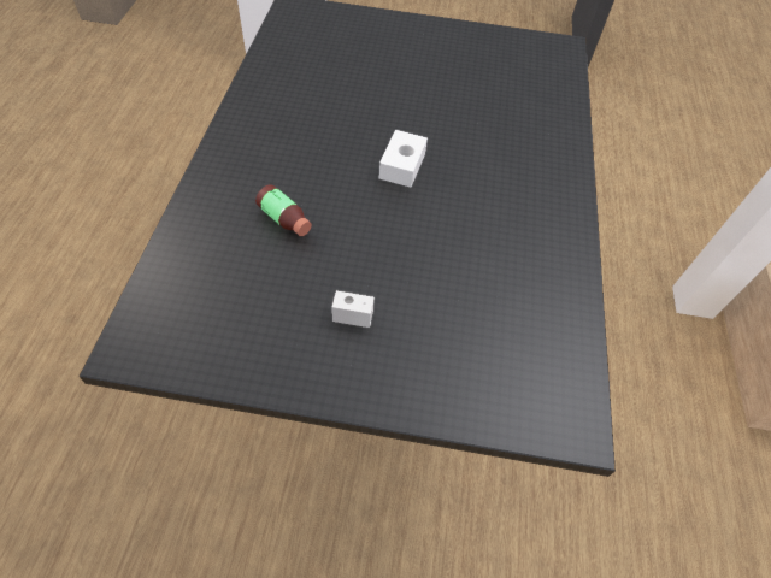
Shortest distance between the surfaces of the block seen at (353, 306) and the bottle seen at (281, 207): 14.9 centimeters
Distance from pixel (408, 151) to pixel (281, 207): 28.9 centimeters
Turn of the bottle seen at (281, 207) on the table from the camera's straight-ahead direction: 50°
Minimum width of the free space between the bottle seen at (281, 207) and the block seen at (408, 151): 17.8 centimeters
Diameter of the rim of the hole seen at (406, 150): 3.3 centimeters
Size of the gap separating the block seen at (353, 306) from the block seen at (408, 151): 29.3 centimeters
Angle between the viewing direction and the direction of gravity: 35°
